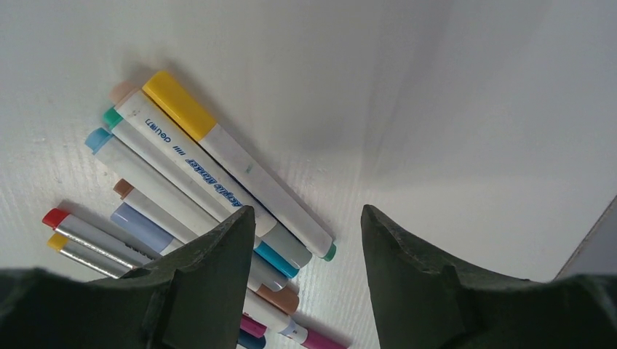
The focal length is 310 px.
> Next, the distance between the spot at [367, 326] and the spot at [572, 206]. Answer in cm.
They're about 14.4 cm apart.
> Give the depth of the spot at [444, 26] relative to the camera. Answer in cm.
Looks like 12.5 cm.
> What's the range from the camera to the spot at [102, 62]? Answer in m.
It's 0.129 m away.
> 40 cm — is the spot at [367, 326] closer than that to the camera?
Yes
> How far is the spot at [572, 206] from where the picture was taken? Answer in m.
Close to 0.169 m.
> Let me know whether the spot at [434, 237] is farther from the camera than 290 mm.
No
